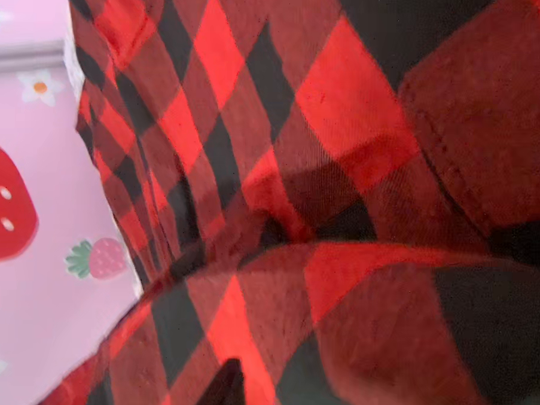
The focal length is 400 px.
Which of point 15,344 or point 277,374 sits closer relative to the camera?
point 277,374

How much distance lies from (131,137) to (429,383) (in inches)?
13.94

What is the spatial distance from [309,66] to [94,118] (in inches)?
14.08

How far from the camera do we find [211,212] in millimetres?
257

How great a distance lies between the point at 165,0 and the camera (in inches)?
9.23

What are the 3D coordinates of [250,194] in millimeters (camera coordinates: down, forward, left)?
(-5, 203, 8)

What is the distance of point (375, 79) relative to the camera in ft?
0.360

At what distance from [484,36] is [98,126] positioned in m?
0.428

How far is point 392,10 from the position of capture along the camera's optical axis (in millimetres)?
90

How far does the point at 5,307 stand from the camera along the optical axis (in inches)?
26.69

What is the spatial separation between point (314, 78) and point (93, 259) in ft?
2.213

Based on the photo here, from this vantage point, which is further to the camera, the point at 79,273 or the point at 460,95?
the point at 79,273

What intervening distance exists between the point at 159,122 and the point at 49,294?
510 mm

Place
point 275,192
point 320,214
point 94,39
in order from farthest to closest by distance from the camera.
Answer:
point 94,39 → point 275,192 → point 320,214

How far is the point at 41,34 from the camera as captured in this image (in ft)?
2.198

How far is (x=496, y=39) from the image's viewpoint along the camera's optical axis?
7.2 centimetres

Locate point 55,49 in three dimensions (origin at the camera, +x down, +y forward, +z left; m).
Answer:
(-0.243, 0.711, 0.348)

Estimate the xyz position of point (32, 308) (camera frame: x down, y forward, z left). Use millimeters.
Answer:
(143, 690, 345)

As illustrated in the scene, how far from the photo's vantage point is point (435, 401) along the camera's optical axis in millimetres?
80

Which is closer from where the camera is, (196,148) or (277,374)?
(277,374)

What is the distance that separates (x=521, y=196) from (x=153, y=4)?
0.239 metres

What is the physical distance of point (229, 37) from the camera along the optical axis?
0.184 metres

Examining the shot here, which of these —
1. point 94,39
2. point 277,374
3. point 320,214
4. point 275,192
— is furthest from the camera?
point 94,39
